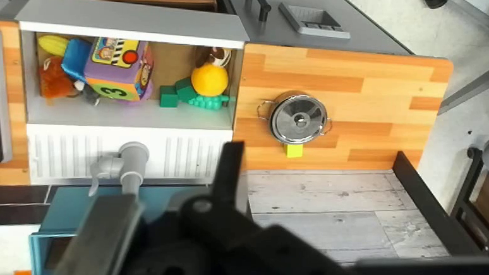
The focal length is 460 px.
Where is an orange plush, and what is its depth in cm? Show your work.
Pixel: (57, 79)
Endpoints: (43, 60), (60, 97)
Apparent size = √((60 − 43)² + (97 − 60)²) = 41 px
True size ≈ 6.4 cm
Distance = focal length × true size ÷ apparent size = 460 × 6.4 ÷ 41 = 71.8 cm
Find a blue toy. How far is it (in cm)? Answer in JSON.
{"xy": [76, 58], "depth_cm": 72.1}
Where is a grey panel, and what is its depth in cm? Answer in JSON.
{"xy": [326, 218], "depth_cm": 72.9}
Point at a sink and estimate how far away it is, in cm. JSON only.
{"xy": [132, 16], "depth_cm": 72.7}
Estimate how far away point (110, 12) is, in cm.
73.2
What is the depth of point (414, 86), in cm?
80.4
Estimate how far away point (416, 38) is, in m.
1.46
